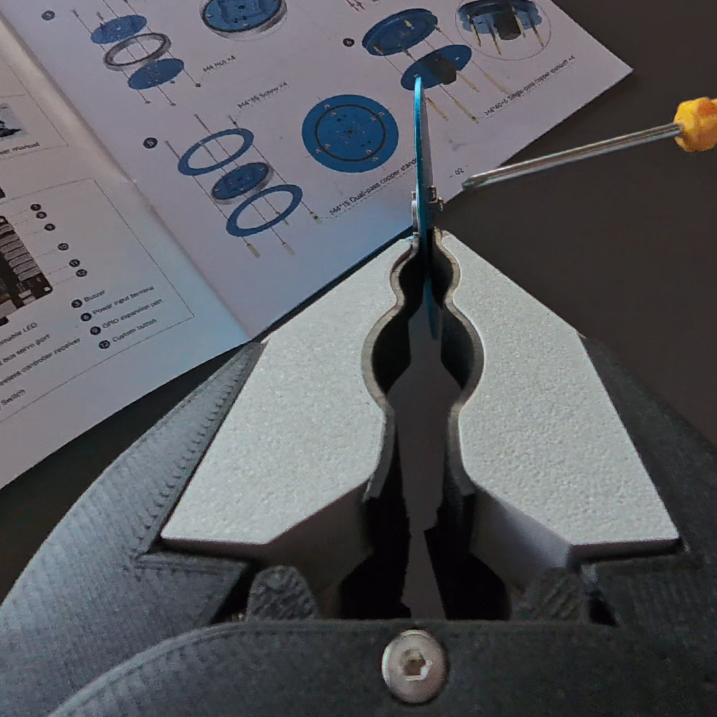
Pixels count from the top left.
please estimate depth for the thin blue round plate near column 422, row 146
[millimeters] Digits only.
129
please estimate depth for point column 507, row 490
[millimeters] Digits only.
71
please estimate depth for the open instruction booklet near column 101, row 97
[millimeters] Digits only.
223
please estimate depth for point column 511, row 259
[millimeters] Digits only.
202
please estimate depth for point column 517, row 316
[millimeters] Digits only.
99
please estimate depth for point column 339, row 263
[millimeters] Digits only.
203
